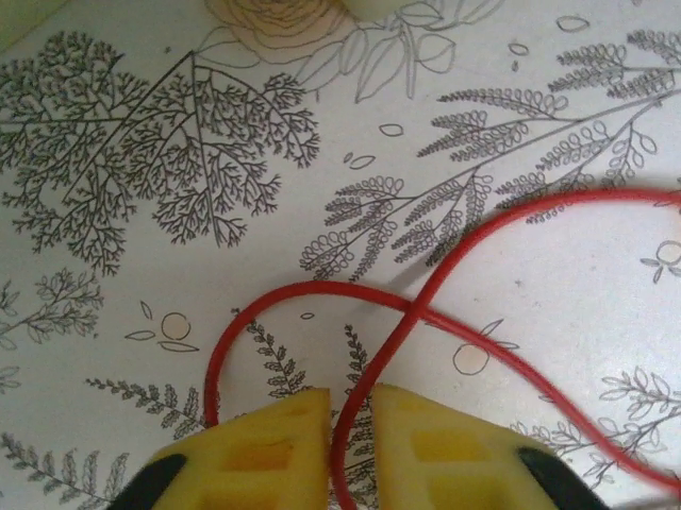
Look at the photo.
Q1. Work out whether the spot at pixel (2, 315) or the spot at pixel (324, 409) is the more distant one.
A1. spot at pixel (2, 315)

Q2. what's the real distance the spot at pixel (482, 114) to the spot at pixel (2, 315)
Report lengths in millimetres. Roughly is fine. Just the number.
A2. 131

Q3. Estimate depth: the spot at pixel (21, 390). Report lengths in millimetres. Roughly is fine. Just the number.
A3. 107

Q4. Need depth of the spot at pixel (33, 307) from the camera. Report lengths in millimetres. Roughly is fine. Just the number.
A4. 106

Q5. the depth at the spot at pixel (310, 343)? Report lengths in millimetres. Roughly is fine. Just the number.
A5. 102

